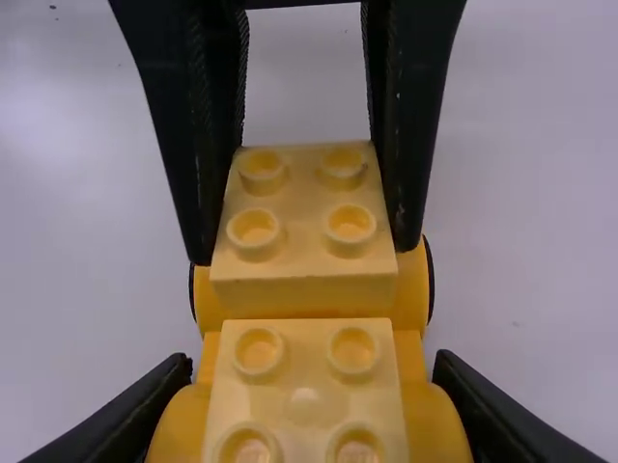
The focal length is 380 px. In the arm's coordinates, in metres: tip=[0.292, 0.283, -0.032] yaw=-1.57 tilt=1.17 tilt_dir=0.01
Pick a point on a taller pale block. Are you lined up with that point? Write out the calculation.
Taller pale block: pixel (303, 211)
Where the gripper would land, going straight down: (313, 374)
Error right in the picture ≈ 0.000 m
Error up in the picture ≈ 0.015 m
Picture right, in the arm's axes = (cos(yaw), sin(yaw)) = (cos(-1.57), sin(-1.57)) = (0.001, -1.000)
Picture up, in the arm's axes = (-sin(yaw), cos(yaw)) = (1.000, 0.001)
Move = error right * picture right + error up * picture up = 0.000 * (0.001, -1.000) + 0.015 * (1.000, 0.001) = (0.015, 0.000) m
Goal = tip + move = (0.292, 0.283) + (0.015, 0.000) = (0.307, 0.283) m
Distance to move = sqrt(0.015^2 + 0.000^2) = 0.015 m
Lined up (within 0.02 m)? 0.015 < 0.02, so yes
